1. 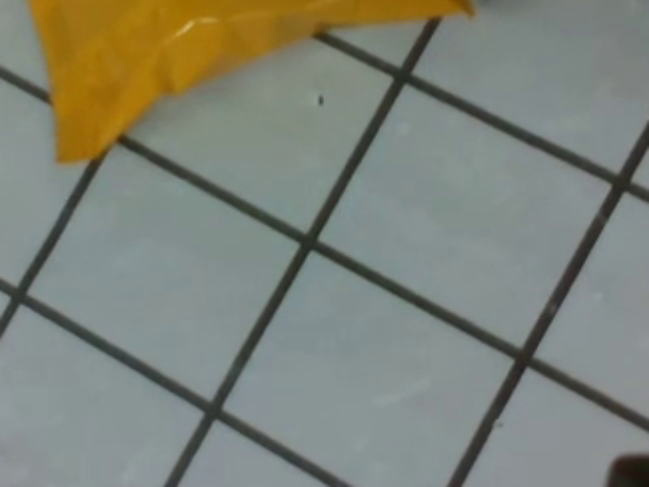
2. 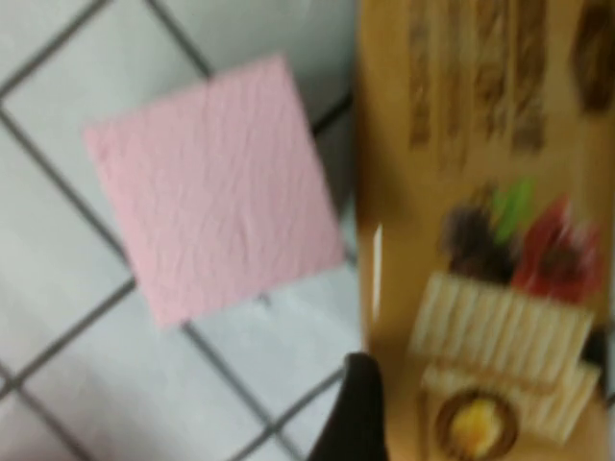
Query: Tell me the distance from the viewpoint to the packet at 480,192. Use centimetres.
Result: The camera sees the packet at 480,192 at a depth of 11.6 cm.
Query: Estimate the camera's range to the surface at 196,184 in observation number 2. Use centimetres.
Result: Seen from the camera, the surface at 196,184 in observation number 2 lies at a depth of 10.6 cm.
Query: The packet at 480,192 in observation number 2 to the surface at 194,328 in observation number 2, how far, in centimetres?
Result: The direct distance between the packet at 480,192 in observation number 2 and the surface at 194,328 in observation number 2 works out to 7.6 cm.
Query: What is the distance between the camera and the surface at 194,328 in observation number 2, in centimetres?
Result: The scene depth at the surface at 194,328 in observation number 2 is 14.5 cm.
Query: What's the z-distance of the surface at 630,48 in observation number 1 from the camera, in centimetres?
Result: The distance between the lens and the surface at 630,48 in observation number 1 is 25.6 cm.
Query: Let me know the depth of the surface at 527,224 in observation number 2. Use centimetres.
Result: The distance from the camera to the surface at 527,224 in observation number 2 is 11.7 cm.
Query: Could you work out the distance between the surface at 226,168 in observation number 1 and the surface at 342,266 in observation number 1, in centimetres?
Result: The distance of the surface at 226,168 in observation number 1 from the surface at 342,266 in observation number 1 is about 3.2 cm.
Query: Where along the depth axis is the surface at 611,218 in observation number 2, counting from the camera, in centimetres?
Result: Relative to the camera, the surface at 611,218 in observation number 2 sits at a depth of 11.8 cm.
